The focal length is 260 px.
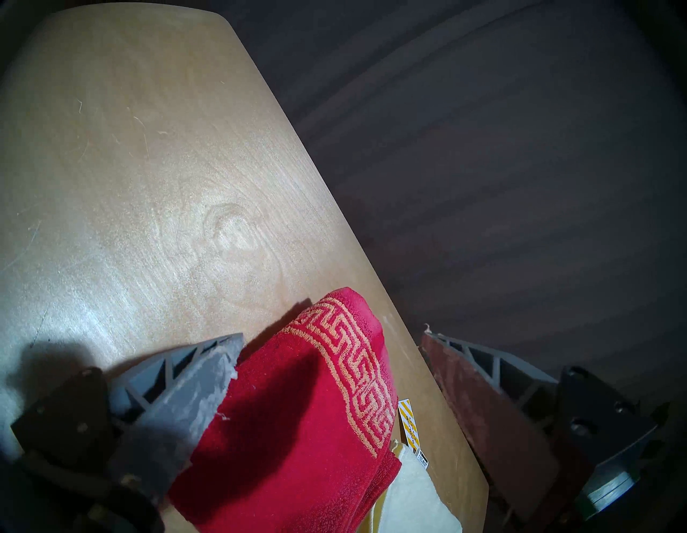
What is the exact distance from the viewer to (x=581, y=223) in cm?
67.8

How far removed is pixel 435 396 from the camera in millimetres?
448

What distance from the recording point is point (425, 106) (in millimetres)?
707

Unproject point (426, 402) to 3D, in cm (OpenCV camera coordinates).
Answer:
(14.5, 22.8, 41.3)

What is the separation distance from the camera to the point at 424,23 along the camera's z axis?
0.59m

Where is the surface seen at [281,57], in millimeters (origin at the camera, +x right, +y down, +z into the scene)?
(-185, -675, 767)

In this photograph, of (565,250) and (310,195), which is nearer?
(310,195)

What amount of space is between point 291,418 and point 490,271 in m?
0.92

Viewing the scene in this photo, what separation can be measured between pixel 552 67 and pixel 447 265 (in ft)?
2.24

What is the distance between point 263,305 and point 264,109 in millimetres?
237

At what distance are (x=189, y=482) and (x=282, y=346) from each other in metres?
0.09

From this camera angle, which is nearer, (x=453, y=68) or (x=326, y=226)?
(x=326, y=226)

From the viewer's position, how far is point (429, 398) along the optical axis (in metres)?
0.43

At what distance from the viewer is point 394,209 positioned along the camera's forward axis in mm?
908

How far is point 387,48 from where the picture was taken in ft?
2.15

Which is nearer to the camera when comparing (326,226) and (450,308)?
(326,226)

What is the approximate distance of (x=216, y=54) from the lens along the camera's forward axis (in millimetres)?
255
